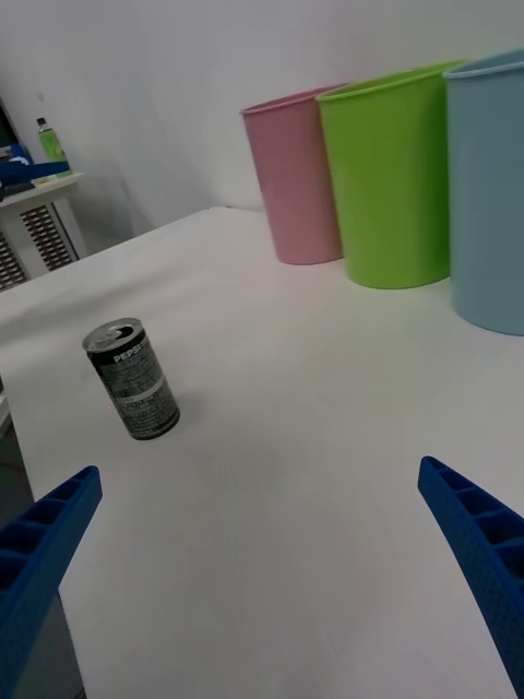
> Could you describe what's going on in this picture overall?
A dark Pepsi can stands on a white tabletop, with pink, green and blue bins lined up near a pale wall. Two blue gripper fingers reach in from the lower left and right. In the background on the left, a green bottle and some blue items sit on another white surface.
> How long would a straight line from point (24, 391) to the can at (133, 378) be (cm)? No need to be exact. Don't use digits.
Twenty-six centimetres
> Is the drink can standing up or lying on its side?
The can is standing upright.
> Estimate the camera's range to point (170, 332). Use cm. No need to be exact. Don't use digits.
Fifty-seven centimetres
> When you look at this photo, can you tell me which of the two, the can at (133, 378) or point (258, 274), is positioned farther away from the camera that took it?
Point (258, 274)
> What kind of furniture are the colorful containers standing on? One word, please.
Table
